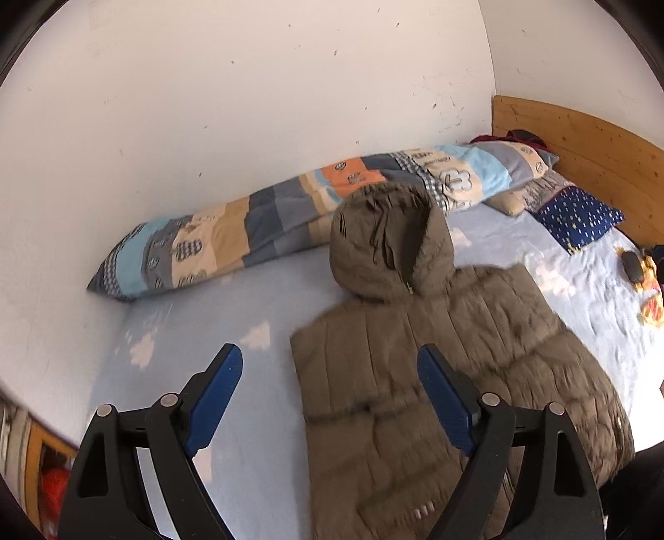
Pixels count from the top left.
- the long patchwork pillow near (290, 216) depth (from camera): 70.4 centimetres
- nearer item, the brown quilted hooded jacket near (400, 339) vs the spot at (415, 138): the brown quilted hooded jacket near (400, 339)
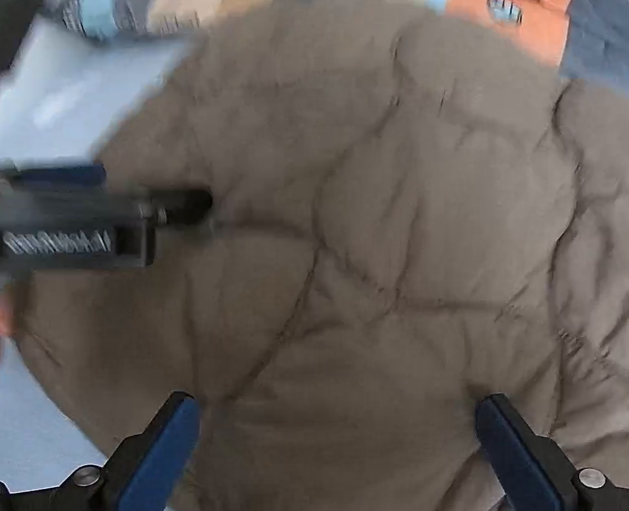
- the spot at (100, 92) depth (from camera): 56.0 centimetres
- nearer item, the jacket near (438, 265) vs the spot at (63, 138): the jacket near (438, 265)
